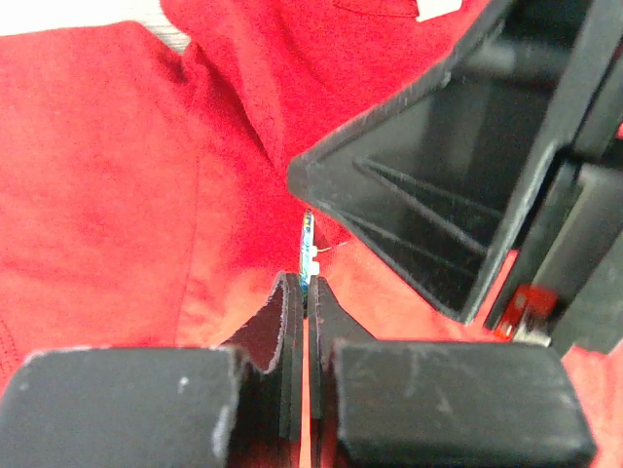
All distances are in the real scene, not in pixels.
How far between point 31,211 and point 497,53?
0.21m

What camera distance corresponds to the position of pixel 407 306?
0.26 meters

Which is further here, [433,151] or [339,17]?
[339,17]

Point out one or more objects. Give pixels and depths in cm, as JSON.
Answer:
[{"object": "brooch", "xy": [307, 242], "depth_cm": 13.4}]

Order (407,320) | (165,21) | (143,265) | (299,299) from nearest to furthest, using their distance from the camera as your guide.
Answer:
1. (299,299)
2. (165,21)
3. (143,265)
4. (407,320)

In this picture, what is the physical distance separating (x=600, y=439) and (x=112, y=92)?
46.7 cm

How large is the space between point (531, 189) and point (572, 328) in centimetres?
2.9

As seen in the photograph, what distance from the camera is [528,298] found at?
3.47 inches

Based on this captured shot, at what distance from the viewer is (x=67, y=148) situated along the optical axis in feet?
0.61

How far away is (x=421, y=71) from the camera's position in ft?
0.73

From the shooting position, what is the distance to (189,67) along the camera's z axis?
0.19 meters

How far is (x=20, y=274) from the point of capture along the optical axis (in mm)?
191

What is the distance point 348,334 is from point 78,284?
173mm

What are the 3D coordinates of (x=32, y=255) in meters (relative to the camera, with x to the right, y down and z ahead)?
(-0.141, 0.010, 0.190)

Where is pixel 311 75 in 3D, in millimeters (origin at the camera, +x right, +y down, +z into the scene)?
(-1, -87, 208)

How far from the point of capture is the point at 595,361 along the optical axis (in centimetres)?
32.0

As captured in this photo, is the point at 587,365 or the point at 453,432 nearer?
the point at 453,432

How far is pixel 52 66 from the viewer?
0.578 ft
